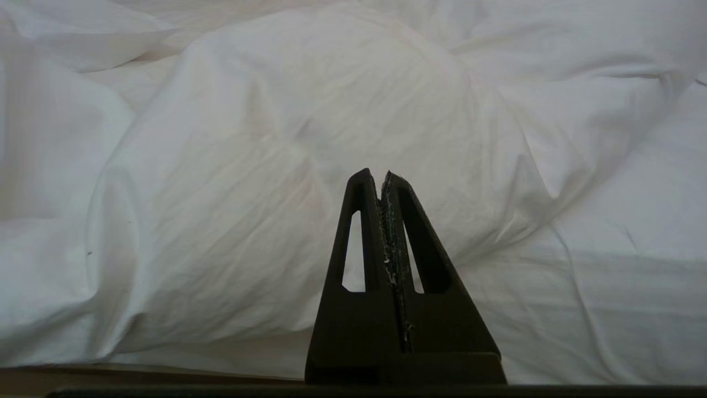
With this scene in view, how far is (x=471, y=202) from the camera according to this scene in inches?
10.54

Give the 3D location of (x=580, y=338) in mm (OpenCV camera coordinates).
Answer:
(233, 141, 364)

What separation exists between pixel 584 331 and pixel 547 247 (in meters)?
0.108

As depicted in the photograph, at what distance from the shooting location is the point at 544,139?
299 mm

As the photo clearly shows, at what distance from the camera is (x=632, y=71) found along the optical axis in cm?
35.3

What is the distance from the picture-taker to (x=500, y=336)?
37.1 cm

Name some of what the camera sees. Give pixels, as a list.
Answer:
- rumpled duvet (276, 137)

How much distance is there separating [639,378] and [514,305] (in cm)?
18.2

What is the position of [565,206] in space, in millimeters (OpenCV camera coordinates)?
(189, 5, 316)

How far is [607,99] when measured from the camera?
1.117 feet

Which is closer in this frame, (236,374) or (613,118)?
(613,118)

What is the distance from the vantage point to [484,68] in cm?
37.9

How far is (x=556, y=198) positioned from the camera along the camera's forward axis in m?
0.300

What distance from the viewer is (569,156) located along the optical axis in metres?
0.297

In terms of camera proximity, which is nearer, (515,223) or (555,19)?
(515,223)

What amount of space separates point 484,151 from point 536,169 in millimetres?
52

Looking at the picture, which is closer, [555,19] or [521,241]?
[521,241]

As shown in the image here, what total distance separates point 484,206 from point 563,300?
0.156m
